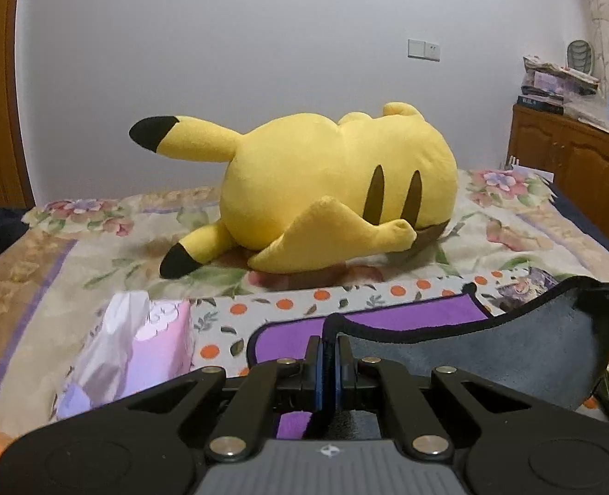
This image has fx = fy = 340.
The distance between the camera and the point at (120, 486) comes out to 4 cm.
Between the pink tissue pack at (144, 338) and the wooden cabinet at (605, 176), the one more in the foreground is the pink tissue pack.
The depth of the point at (300, 34) is 129 cm.
